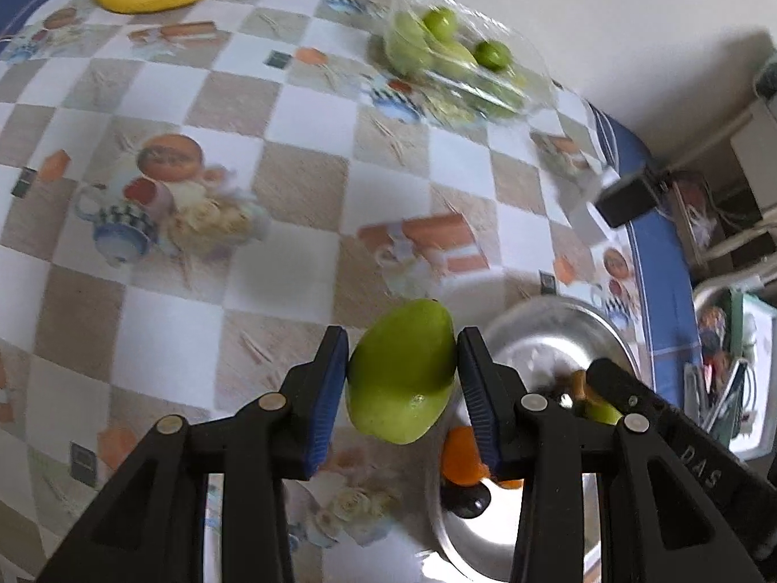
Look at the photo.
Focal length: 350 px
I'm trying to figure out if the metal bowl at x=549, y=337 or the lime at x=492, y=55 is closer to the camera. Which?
metal bowl
